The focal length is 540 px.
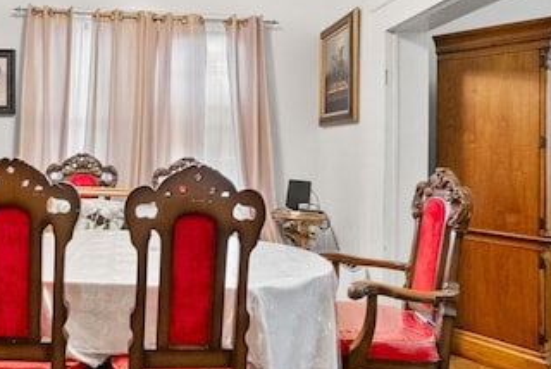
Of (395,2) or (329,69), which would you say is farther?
(329,69)

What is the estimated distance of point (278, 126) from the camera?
185 inches

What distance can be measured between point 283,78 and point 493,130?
5.76ft

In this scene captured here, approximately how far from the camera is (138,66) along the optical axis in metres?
4.18

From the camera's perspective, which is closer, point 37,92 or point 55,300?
point 55,300

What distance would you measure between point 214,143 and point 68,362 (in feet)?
9.35

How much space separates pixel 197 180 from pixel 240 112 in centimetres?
293

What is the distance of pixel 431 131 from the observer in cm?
394

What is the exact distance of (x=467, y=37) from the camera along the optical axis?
3.67 meters

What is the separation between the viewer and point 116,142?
418cm

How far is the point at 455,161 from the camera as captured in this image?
3.79m

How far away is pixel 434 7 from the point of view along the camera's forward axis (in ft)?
10.4

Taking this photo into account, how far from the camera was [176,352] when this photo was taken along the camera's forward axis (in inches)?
64.6

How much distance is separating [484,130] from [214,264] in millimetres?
2529

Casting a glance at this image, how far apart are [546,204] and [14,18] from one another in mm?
3923

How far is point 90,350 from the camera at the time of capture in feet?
5.93

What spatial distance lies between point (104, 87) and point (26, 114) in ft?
2.14

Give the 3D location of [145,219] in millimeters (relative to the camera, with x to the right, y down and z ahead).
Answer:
(-386, 104, 1549)

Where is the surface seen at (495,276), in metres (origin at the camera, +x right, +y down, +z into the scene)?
(1.29, 0.56, 3.60)

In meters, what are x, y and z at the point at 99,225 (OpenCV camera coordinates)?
(-1.13, 0.26, 3.31)

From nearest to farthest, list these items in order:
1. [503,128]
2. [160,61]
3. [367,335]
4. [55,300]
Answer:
[55,300] → [367,335] → [503,128] → [160,61]

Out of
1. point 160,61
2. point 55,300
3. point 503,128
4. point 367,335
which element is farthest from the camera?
point 160,61
